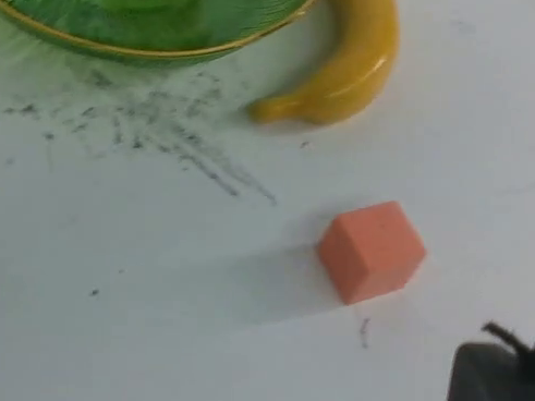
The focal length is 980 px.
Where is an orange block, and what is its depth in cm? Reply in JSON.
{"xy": [372, 252], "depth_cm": 48.8}
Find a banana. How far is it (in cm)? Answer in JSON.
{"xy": [342, 85], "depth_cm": 55.7}
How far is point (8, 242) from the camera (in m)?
0.500
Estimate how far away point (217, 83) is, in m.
0.595
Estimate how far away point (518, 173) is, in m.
0.593
